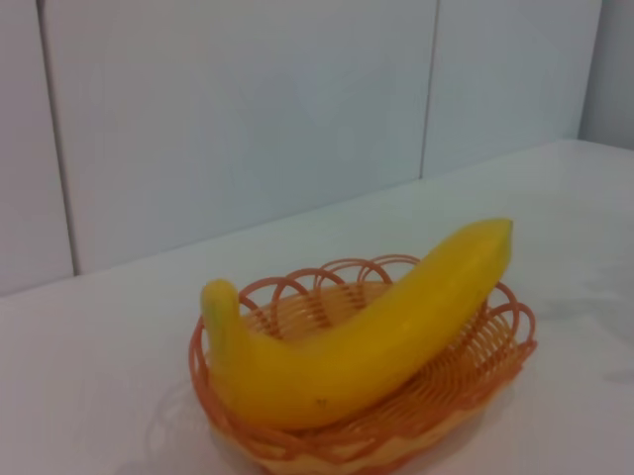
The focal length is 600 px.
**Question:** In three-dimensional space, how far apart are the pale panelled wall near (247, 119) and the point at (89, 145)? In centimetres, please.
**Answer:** 12.9 centimetres.

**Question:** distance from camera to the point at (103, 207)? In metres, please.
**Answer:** 0.422 metres.

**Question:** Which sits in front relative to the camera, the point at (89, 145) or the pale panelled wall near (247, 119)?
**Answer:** The point at (89, 145).

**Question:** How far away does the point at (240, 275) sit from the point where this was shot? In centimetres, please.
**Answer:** 43.8 centimetres.

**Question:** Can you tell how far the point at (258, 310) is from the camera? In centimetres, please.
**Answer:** 31.1 centimetres.

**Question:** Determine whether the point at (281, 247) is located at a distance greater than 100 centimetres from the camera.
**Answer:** No.

